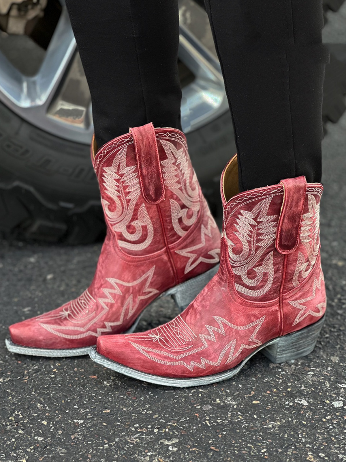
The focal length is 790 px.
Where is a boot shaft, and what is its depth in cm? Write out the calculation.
Pixel: (271, 235)
Opposite edges: (270, 300), (271, 186)
Span in pixels = √((271 - 270)² + (300 - 186)²) = 114 px
Real span ≈ 12.6 cm
Distance from the camera = focal length × real span / span in pixels = 790 × 12.6 / 114 = 87.3 cm
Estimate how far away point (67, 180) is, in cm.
123.5
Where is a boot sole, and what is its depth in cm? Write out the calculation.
Pixel: (268, 349)
Opposite edges: (92, 360), (314, 344)
Span in pixels = √((314 - 92)² + (360 - 344)²) = 223 px
Real span ≈ 26.3 cm
Distance from the camera = focal length × real span / span in pixels = 790 × 26.3 / 223 = 93.2 cm
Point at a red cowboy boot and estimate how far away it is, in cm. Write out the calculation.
Pixel: (241, 293)
Opposite edges: (158, 382), (320, 184)
Span in pixels = √((320 - 158)² + (382 - 184)²) = 256 px
Real span ≈ 29.3 cm
Distance from the camera = focal length × real span / span in pixels = 790 × 29.3 / 256 = 90.4 cm
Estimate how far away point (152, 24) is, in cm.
87.2
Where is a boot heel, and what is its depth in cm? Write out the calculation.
Pixel: (294, 344)
Opposite edges: (267, 357), (323, 324)
Span in pixels = √((323 - 267)² + (357 - 324)²) = 65 px
Real span ≈ 7.7 cm
Distance from the camera = focal length × real span / span in pixels = 790 × 7.7 / 65 = 93.6 cm
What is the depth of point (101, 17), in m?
0.859
